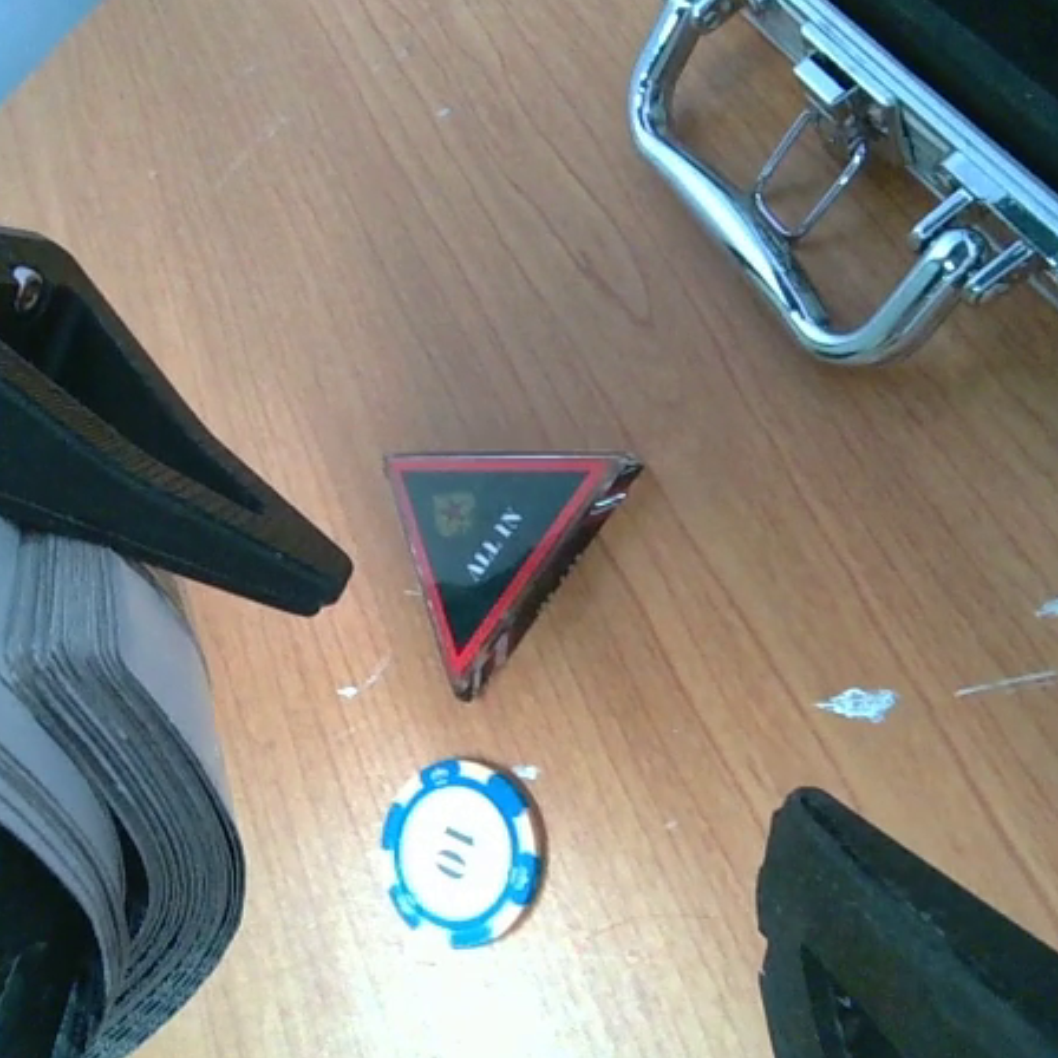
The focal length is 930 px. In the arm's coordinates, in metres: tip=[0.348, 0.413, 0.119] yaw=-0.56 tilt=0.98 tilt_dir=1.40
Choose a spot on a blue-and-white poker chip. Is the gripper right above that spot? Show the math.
Blue-and-white poker chip: at (461, 837)
Where the gripper would land: (713, 846)
Error right in the image ≈ -0.055 m
Error up in the image ≈ 0.003 m
Image right, in the arm's axes = (cos(yaw), sin(yaw)) = (cos(-0.56), sin(-0.56)) = (0.847, -0.531)
Image up, in the arm's axes = (-sin(yaw), cos(yaw)) = (0.531, 0.847)
Move = error right × image right + error up × image up = -0.055 × (0.847, -0.531) + 0.003 × (0.531, 0.847) = (-0.045, 0.032) m
New position = tip + move = (0.348, 0.413) + (-0.045, 0.032) = (0.303, 0.445) m
Length of the move = √((-0.045)² + 0.032²) = 0.055 m
Lined up (within 0.02 m)? 0.055 ≥ 0.02, so no
